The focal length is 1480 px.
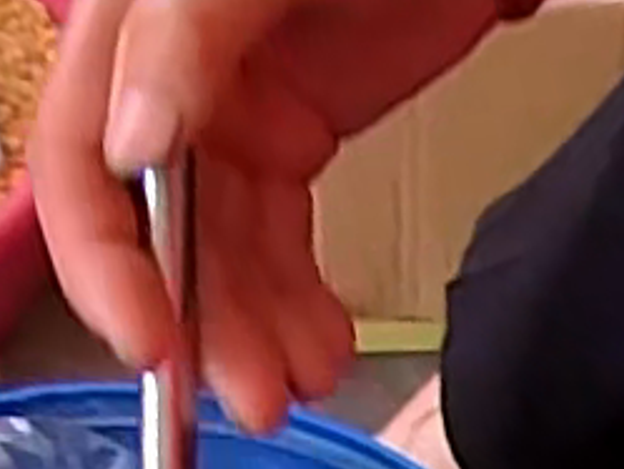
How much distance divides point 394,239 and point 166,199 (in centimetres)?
38.1

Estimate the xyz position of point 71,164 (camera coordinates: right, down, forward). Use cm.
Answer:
(-4.2, -1.2, 26.1)

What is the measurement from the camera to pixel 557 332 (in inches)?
18.55

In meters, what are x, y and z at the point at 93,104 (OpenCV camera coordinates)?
(-0.038, -0.023, 0.262)

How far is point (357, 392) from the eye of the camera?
0.713 meters

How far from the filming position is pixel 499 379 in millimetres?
497

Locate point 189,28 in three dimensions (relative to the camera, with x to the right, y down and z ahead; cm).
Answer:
(-2.0, -3.4, 25.0)

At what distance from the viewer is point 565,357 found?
0.469m

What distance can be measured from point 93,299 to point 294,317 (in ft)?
0.150

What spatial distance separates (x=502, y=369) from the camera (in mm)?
496

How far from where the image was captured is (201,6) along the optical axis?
25.0 centimetres

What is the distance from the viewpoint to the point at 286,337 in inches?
11.08

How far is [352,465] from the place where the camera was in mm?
386

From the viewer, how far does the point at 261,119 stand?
309 mm
